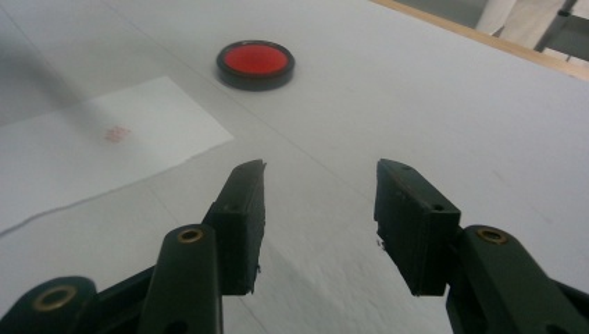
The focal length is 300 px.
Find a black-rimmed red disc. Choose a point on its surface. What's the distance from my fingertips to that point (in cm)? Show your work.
Where the fingertips would meet: at (317, 184), depth ≈ 11.2 cm
Black-rimmed red disc: at (254, 61), depth ≈ 26.2 cm
Forward = object depth - fingertip depth = 26.2 - 11.2 = 15.0 cm
Right of the fingertips ≈ -4.3 cm
Down from the fingertips ≈ -9.7 cm
Total distance = √(forward² + right² + down²) = √(15.0² + (-4.3)² + (-9.7)²) = 18.4 cm
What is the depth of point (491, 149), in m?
0.222
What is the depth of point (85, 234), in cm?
15.3
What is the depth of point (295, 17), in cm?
36.8
